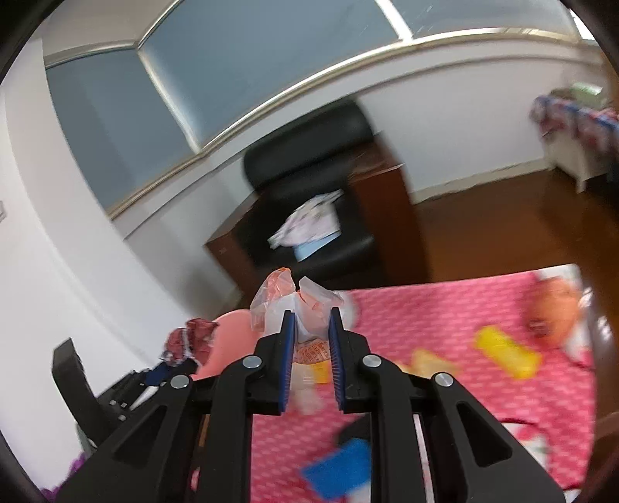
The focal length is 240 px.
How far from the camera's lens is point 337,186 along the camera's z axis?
1.203 m

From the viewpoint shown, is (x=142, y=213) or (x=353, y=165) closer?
(x=353, y=165)

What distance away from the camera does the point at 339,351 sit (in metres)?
0.087

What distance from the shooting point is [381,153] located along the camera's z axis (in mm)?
835

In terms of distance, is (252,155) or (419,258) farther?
(252,155)

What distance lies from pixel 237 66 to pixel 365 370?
1.669 meters

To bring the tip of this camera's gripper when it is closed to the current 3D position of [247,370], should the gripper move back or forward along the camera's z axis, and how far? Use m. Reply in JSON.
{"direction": "back", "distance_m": 0.054}

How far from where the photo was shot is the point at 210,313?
1.374 meters

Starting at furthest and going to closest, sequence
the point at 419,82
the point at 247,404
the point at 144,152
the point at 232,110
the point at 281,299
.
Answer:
the point at 232,110, the point at 144,152, the point at 419,82, the point at 281,299, the point at 247,404

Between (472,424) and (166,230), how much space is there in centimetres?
147.5

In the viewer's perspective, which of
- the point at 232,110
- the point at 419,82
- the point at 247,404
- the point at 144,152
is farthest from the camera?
the point at 232,110

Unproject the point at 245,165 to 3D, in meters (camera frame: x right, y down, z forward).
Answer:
(-0.399, -0.546, 1.350)

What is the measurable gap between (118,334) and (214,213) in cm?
104.7

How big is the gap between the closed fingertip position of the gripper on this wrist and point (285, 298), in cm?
2.2

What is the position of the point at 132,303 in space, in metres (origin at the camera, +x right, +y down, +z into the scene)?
(-0.746, 0.202, 0.781)

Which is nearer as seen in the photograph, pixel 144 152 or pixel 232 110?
pixel 144 152

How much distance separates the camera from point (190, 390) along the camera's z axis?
0.203 feet

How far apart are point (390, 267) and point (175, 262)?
1.152 meters

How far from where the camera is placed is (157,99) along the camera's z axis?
1.168 metres

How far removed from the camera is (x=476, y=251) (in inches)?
36.66

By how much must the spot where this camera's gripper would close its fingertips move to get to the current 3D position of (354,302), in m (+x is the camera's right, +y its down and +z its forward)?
(0.073, 0.044, 0.269)

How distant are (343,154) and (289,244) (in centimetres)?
57.4

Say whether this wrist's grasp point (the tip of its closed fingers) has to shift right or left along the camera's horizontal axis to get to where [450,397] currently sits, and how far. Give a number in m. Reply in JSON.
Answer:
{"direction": "right", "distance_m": 0.044}

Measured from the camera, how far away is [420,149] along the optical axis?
123.9 centimetres

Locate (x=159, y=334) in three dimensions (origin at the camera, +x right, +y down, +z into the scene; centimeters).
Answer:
(-67.5, 35.7, 86.7)

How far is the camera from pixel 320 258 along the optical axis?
88.8cm

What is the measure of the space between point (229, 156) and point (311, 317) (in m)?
1.653
